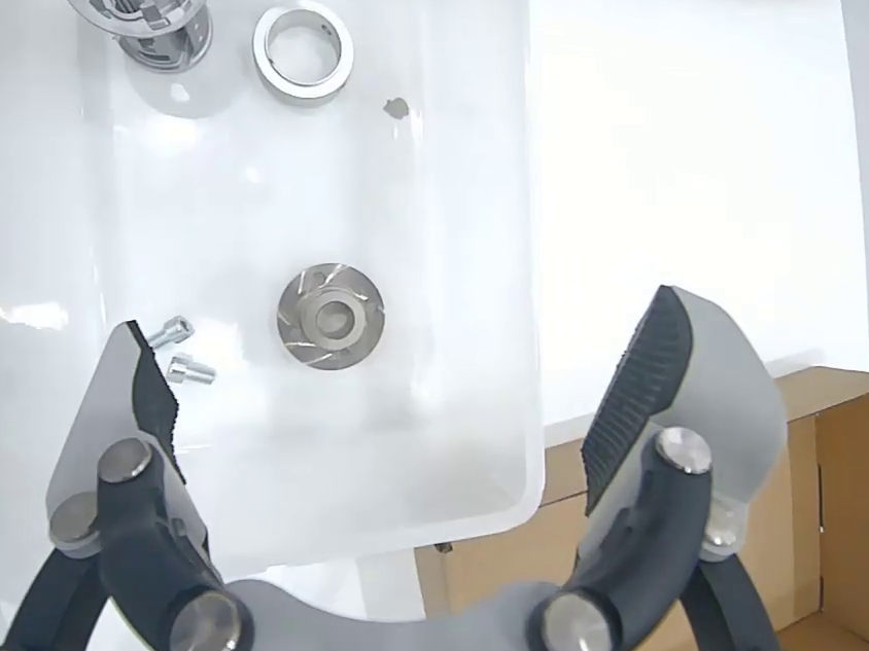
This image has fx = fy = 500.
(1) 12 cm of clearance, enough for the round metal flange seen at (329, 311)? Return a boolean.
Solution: true
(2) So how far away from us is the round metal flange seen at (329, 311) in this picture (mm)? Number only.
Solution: 257
